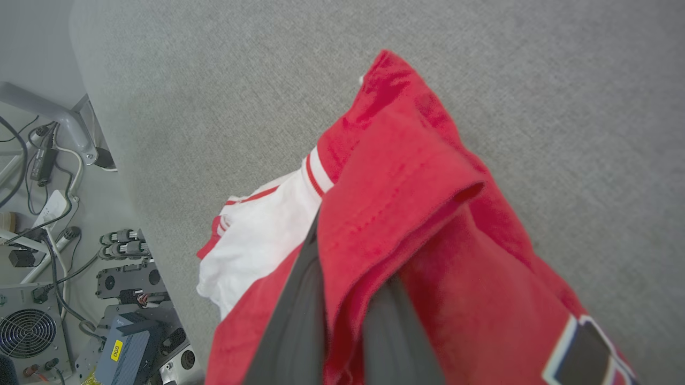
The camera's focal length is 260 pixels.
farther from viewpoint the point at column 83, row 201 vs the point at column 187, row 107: The point at column 83, row 201
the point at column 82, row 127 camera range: 731 millimeters
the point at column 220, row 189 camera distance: 187 millimeters
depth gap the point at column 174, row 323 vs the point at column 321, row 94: 255 millimeters
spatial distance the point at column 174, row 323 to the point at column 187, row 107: 396 millimeters
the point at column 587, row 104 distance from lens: 133 millimeters
